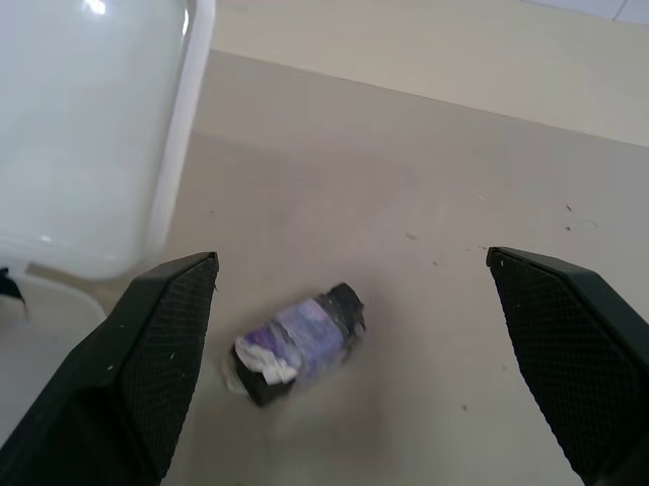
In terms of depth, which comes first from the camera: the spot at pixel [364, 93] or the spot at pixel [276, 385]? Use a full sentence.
Of the spot at pixel [364, 93] and the spot at pixel [276, 385], nearest the camera position is the spot at pixel [276, 385].

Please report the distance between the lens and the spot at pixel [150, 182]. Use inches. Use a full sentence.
The camera depth at the spot at pixel [150, 182] is 3.8 in.

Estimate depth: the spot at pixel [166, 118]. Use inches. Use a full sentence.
The z-distance from the camera to the spot at pixel [166, 118] is 3.8 in.

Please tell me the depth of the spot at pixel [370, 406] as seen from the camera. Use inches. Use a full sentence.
The spot at pixel [370, 406] lies at roughly 4.3 in from the camera.

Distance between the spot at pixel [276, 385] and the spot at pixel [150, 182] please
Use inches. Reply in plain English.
Straight-line distance, the spot at pixel [276, 385] to the spot at pixel [150, 182]: 2.3 in.

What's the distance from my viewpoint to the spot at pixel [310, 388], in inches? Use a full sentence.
The photo places the spot at pixel [310, 388] at a depth of 4.3 in.

